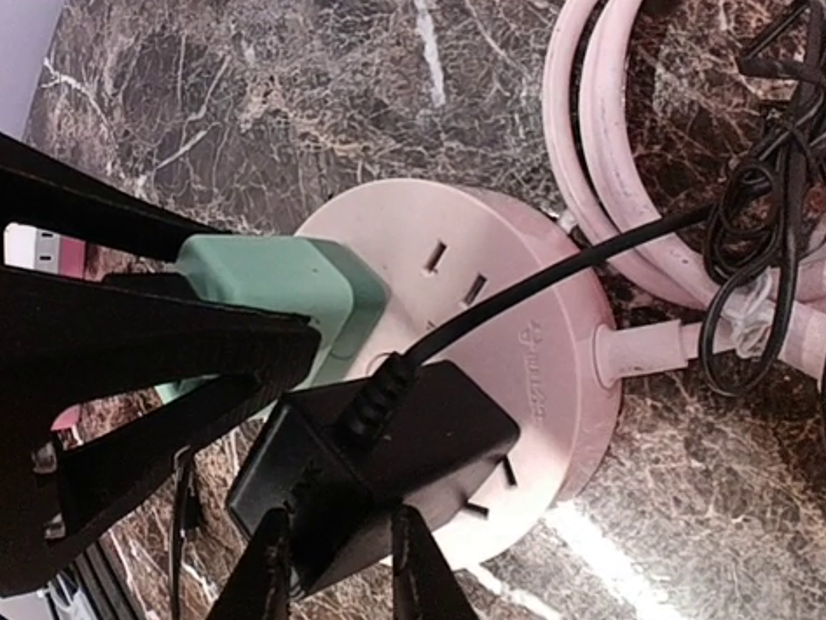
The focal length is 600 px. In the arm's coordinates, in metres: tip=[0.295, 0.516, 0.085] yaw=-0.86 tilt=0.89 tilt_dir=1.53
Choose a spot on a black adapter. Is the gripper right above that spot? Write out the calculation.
Black adapter: at (346, 453)
Going straight down, the gripper lands at: (342, 532)
Offset right in the picture ≈ 0.004 m
Offset up in the picture ≈ 0.015 m
Picture right, in the arm's axes = (cos(yaw), sin(yaw)) = (cos(-0.86), sin(-0.86)) = (0.652, -0.758)
Picture up, in the arm's axes = (-sin(yaw), cos(yaw)) = (0.758, 0.652)
Move = offset right · picture right + offset up · picture up = 0.004 · (0.652, -0.758) + 0.015 · (0.758, 0.652) = (0.014, 0.007) m
Goal = tip + move = (0.295, 0.516) + (0.014, 0.007) = (0.309, 0.523) m
Length of the move = √(0.014² + 0.007²) = 0.016 m
Lined up (within 0.02 m)? 0.016 < 0.02, so yes
